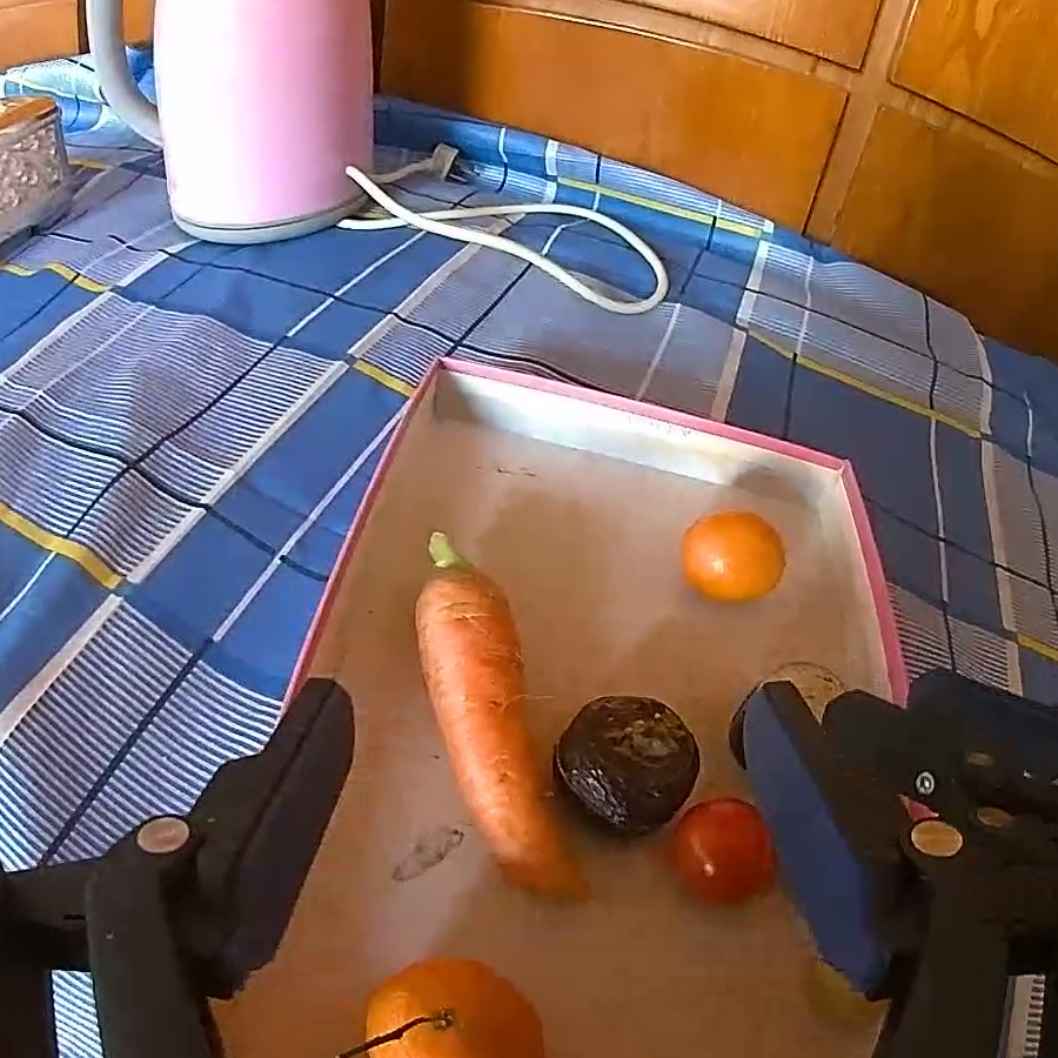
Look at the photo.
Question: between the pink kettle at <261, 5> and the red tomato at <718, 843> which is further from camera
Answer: the pink kettle

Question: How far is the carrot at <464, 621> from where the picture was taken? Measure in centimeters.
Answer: 20cm

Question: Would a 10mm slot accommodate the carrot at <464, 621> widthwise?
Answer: no

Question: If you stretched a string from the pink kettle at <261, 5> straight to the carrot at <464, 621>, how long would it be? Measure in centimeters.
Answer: 35cm

